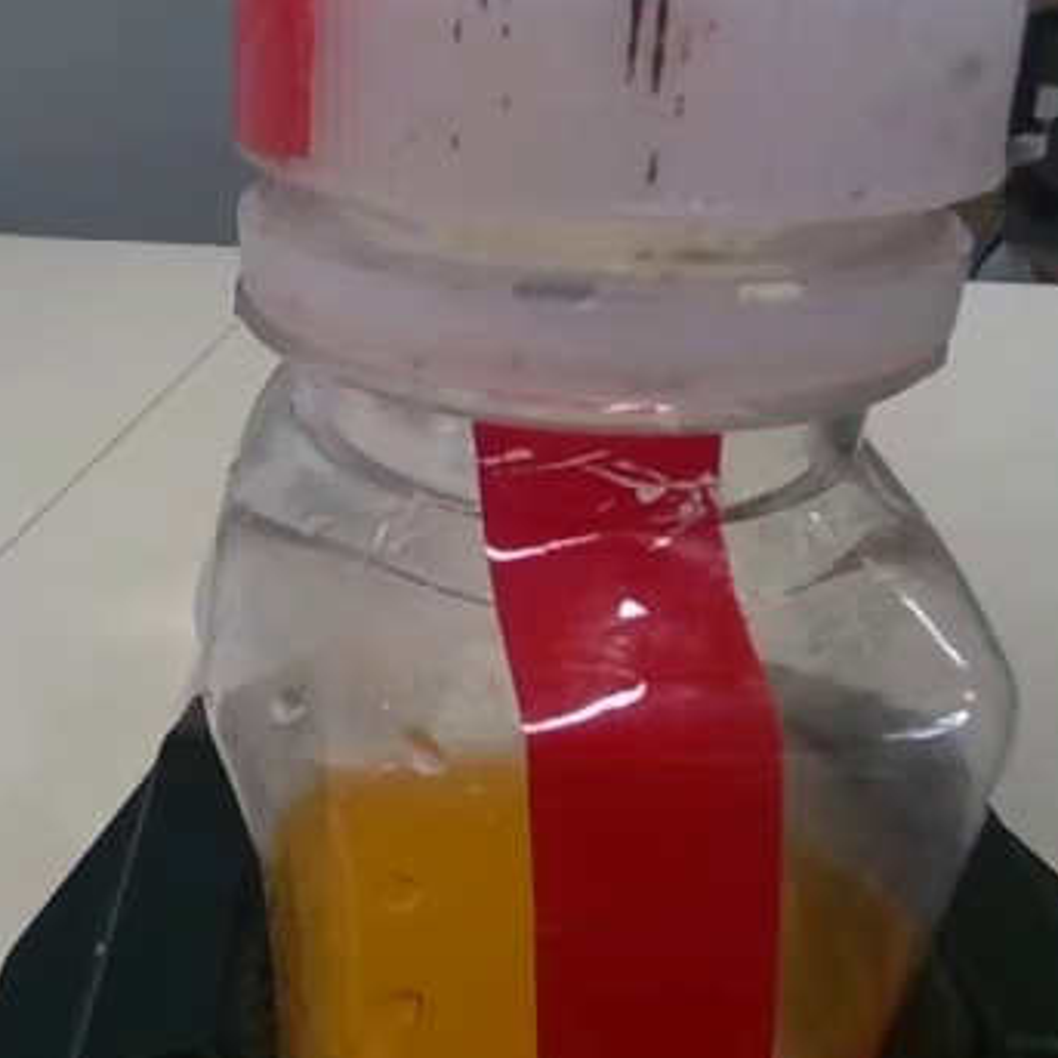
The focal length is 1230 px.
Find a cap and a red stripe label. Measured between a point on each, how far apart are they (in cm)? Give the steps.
Cap: at (479, 44), depth: about 5.7 cm
Red stripe label: at (643, 692), depth: about 5.7 cm
Difference in the image plane: about 3.1 cm
Depth difference = 5.7 - 5.7 = 0.0 cm
Total distance = sqrt(difference in the image plane^2 + depth difference^2) = sqrt(3.1^2 + 0.0^2) = 3.1 cm
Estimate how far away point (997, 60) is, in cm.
6.0
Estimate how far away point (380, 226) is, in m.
0.060
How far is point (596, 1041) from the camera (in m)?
0.060
